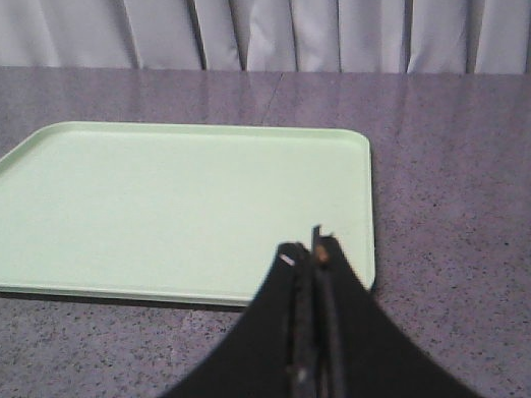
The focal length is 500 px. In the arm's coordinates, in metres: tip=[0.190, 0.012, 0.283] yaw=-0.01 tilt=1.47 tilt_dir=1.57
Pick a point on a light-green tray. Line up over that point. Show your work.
Light-green tray: pixel (172, 205)
Going straight down, the gripper lands: below the picture
Gap right in the picture ≈ -0.130 m
Gap up in the picture ≈ 0.285 m
Picture right, in the arm's axes = (cos(yaw), sin(yaw)) = (cos(-0.01), sin(-0.01)) = (1.000, -0.010)
Picture up, in the arm's axes = (-sin(yaw), cos(yaw)) = (0.010, 1.000)
Move = gap right * picture right + gap up * picture up = -0.130 * (1.000, -0.010) + 0.285 * (0.010, 1.000) = (-0.127, 0.286) m
Target = tip + move = (0.190, 0.012) + (-0.127, 0.286) = (0.063, 0.298) m
Length of the move = sqrt((-0.127)^2 + 0.286^2) = 0.313 m
Lined up before moving (within 0.02 m)? 0.313 >= 0.02, so no
